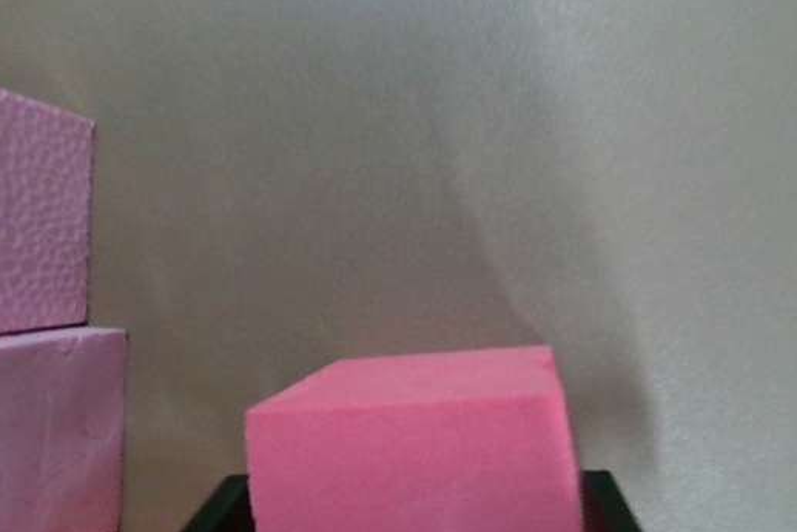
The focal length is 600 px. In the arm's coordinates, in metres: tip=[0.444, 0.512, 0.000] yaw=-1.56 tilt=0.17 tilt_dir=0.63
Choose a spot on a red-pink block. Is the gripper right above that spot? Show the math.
Red-pink block: at (43, 393)
Going straight down, the gripper lands at: (420, 486)
Error right in the image ≈ -0.087 m
Error up in the image ≈ 0.030 m
Image right, in the arm's axes = (cos(yaw), sin(yaw)) = (cos(-1.56), sin(-1.56)) = (0.011, -1.000)
Image up, in the arm's axes = (-sin(yaw), cos(yaw)) = (1.000, 0.011)
Move = error right * image right + error up * image up = -0.087 * (0.011, -1.000) + 0.030 * (1.000, 0.011) = (0.029, 0.087) m
New position = tip + move = (0.444, 0.512) + (0.029, 0.087) = (0.473, 0.599) m
Length of the move = sqrt(0.029^2 + 0.087^2) = 0.092 m
Lined up (within 0.02 m)? 0.092 >= 0.02, so no
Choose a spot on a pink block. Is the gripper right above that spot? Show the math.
Pink block: at (416, 498)
Going straight down, the gripper lands at: (420, 486)
Error right in the image ≈ 0.009 m
Error up in the image ≈ 0.019 m (as if seen from straight overhead; perspective puts the point's pixel below the landing spot)
Image right, in the arm's axes = (cos(yaw), sin(yaw)) = (cos(-1.56), sin(-1.56)) = (0.011, -1.000)
Image up, in the arm's axes = (-sin(yaw), cos(yaw)) = (1.000, 0.011)
Move = error right * image right + error up * image up = 0.009 * (0.011, -1.000) + 0.019 * (1.000, 0.011) = (0.019, -0.009) m
New position = tip + move = (0.444, 0.512) + (0.019, -0.009) = (0.463, 0.503) m
Length of the move = sqrt(0.019^2 + (-0.009)^2) = 0.021 m
Lined up (within 0.02 m)? 0.021 >= 0.02, so no
